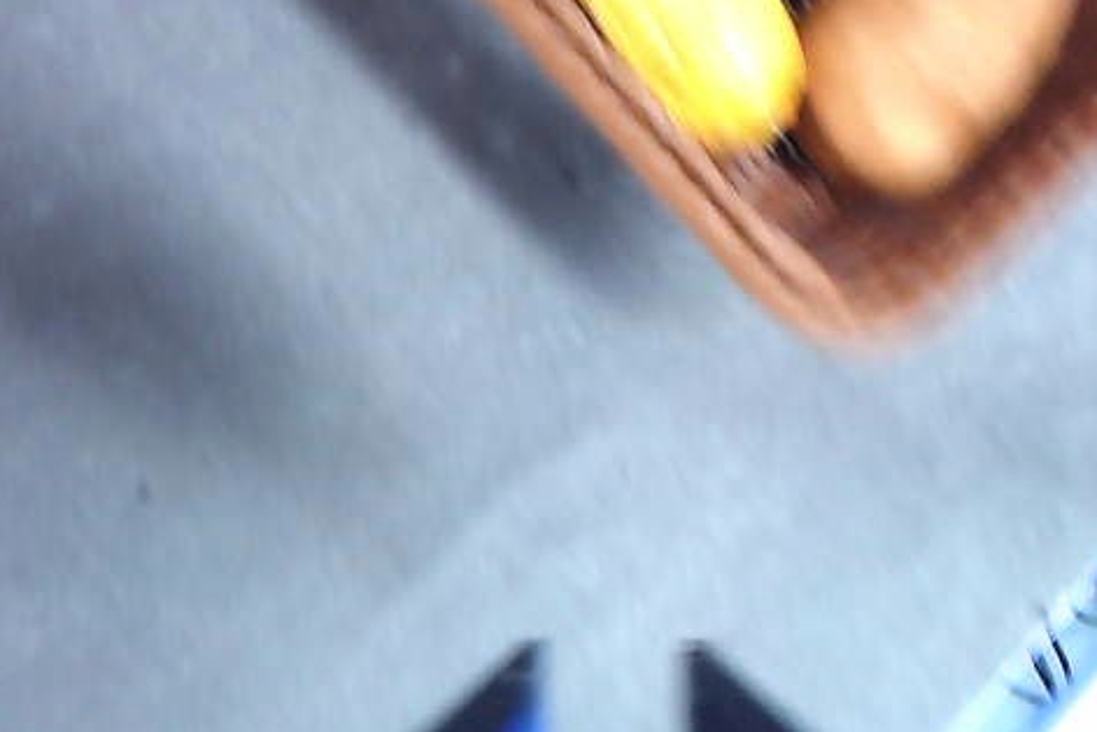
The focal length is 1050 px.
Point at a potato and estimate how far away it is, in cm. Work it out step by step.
Position in the image: (932, 36)
Opposite edges: (807, 50), (1058, 50)
Apparent size = 1058 - 807 = 251 px
Actual size ≈ 8.2 cm
Distance from the camera = focal length * actual size / apparent size = 1050 * 8.2 / 251 = 34.3 cm
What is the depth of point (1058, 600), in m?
0.42
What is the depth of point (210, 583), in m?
0.35
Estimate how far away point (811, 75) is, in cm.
35.3
